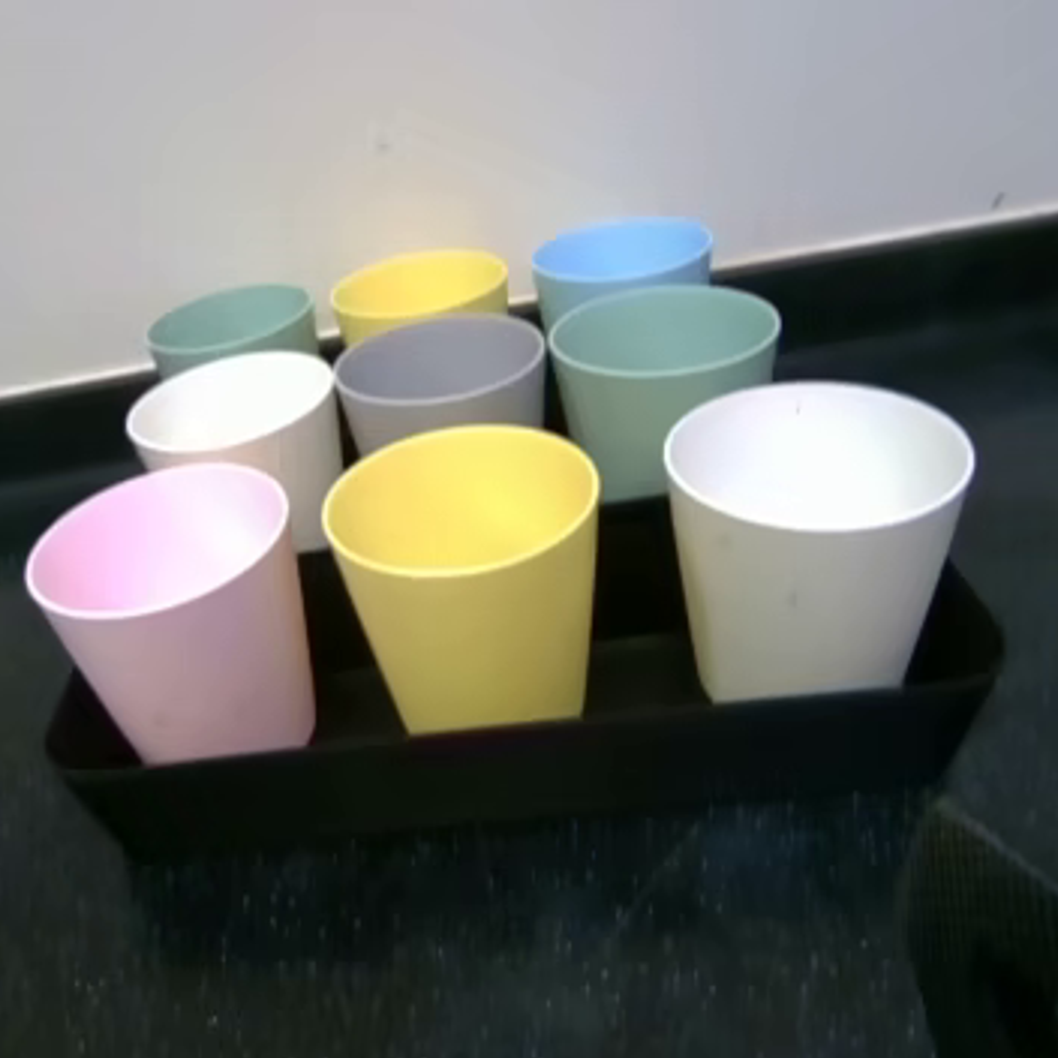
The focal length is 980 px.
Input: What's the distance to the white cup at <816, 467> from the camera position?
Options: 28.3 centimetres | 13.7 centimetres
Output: 28.3 centimetres
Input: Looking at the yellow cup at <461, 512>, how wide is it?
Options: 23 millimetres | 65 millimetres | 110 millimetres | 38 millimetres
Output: 65 millimetres
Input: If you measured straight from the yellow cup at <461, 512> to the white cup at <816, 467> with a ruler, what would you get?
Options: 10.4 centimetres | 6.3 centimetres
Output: 10.4 centimetres
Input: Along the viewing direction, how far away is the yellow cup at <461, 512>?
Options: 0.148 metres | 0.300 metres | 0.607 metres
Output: 0.300 metres
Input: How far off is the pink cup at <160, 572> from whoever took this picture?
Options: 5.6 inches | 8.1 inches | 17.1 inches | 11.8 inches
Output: 11.8 inches
